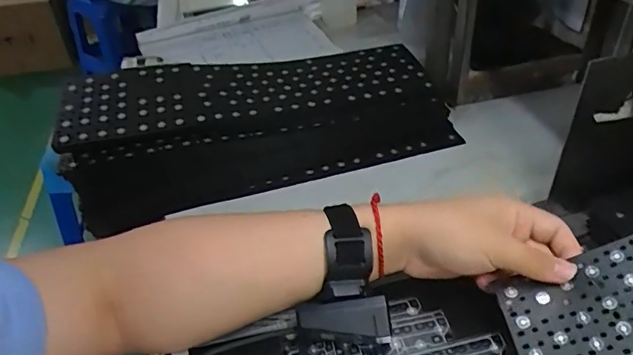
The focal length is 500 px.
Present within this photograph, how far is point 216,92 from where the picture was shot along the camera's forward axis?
22.15 inches

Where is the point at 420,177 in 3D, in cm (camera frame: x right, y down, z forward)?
(11.9, 0.0, 56.7)

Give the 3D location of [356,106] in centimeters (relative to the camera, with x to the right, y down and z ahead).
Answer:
(4.7, -8.2, 57.2)

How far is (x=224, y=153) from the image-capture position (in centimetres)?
53.5

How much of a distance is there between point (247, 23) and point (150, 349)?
59.5 cm

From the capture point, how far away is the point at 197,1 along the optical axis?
113.1 centimetres

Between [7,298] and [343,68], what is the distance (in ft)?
1.439

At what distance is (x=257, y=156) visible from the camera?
21.24 inches

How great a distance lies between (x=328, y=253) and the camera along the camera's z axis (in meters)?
0.374

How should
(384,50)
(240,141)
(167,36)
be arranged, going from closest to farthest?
1. (240,141)
2. (384,50)
3. (167,36)

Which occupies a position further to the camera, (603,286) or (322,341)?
(322,341)

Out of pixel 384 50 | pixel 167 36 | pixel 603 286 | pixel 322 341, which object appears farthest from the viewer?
pixel 167 36

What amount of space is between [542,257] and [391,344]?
0.424ft

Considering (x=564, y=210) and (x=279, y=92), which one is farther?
(x=279, y=92)

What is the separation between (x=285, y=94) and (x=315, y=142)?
0.234 ft

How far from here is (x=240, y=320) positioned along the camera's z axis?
15.17 inches

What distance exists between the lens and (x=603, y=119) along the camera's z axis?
0.420 meters

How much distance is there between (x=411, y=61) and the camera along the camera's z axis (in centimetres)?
62.3

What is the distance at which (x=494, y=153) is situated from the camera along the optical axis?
59.1cm

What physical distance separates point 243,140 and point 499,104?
356 millimetres

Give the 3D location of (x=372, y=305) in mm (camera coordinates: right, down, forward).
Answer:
(41, 95, 365)

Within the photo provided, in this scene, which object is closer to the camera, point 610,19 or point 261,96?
point 261,96

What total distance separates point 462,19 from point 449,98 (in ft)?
0.352
